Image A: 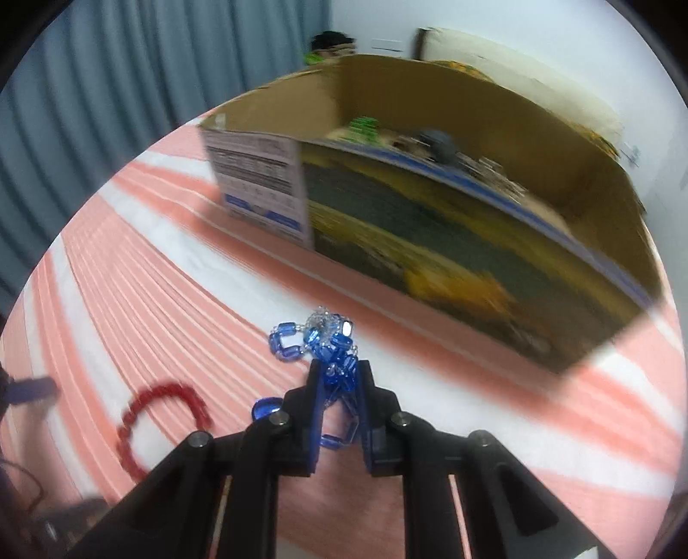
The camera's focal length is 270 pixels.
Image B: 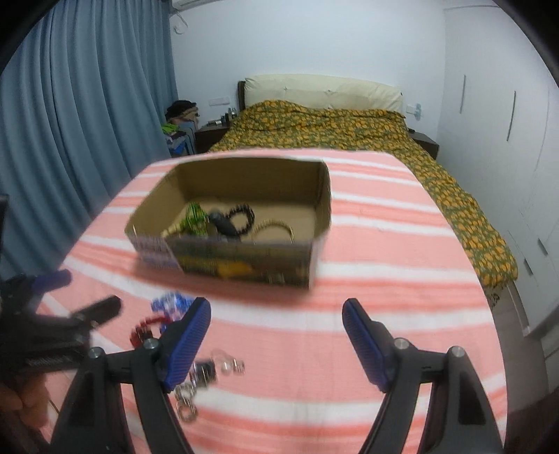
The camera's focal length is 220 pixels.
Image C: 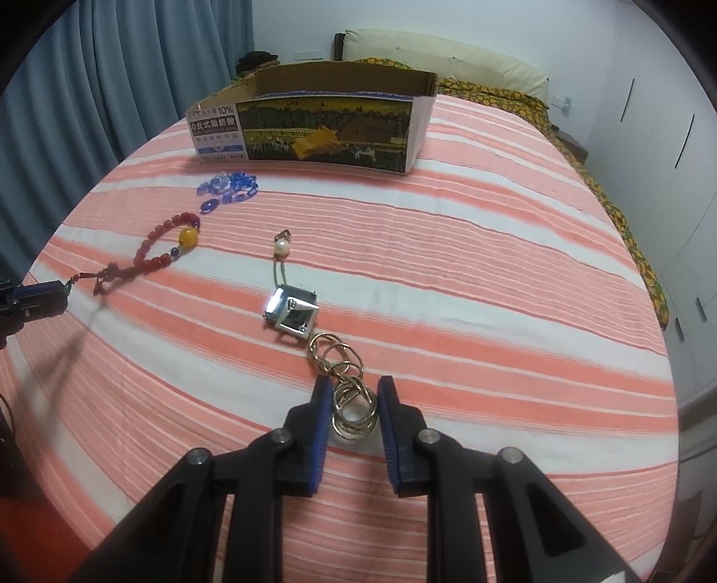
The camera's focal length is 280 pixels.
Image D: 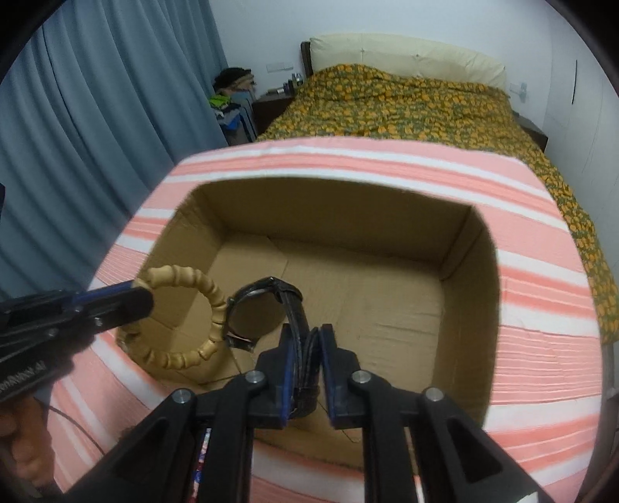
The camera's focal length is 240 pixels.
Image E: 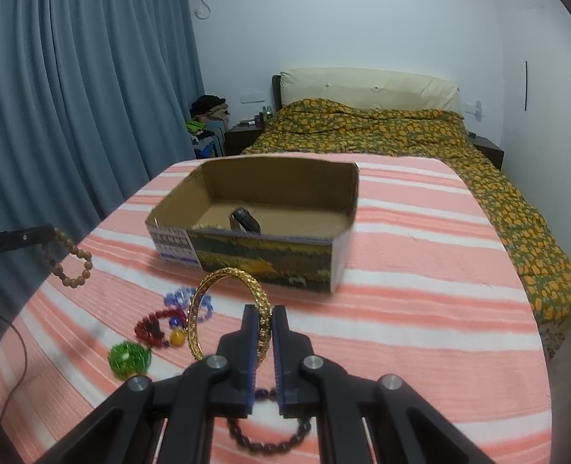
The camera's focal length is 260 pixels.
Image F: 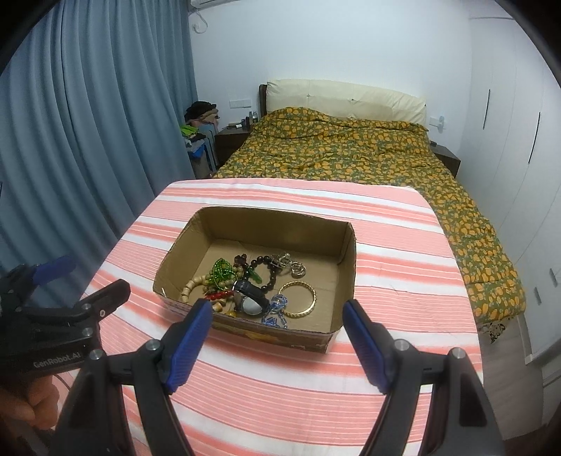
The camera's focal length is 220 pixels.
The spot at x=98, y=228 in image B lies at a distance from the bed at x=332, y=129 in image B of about 1825 mm.
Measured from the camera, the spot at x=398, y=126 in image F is 1603 mm away.
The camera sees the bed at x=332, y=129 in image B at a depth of 1648 mm.
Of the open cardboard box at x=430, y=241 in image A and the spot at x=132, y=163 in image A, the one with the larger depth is the spot at x=132, y=163 in image A.
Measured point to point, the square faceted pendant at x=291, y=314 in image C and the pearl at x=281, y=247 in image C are 64 mm apart.
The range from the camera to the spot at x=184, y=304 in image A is 150 mm.
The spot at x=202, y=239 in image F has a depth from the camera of 427 mm.
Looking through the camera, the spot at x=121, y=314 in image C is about 162 mm away.
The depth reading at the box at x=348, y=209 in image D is 213 mm.
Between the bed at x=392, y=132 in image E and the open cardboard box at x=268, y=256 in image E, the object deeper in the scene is the bed.
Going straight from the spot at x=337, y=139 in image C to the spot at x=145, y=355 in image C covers 252 mm.
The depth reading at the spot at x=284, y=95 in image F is 1744 mm.
